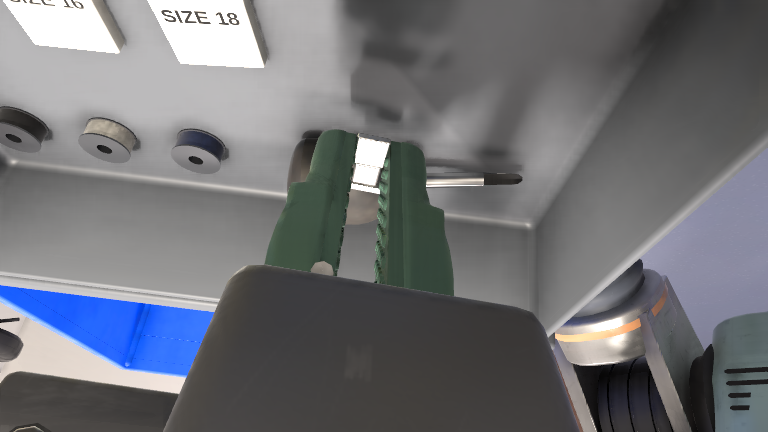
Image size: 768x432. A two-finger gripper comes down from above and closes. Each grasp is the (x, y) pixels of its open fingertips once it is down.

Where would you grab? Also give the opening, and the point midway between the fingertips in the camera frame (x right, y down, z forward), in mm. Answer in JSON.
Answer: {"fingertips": [[160, 145], [240, 149]], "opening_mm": 37, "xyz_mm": [-80, -30, 230]}

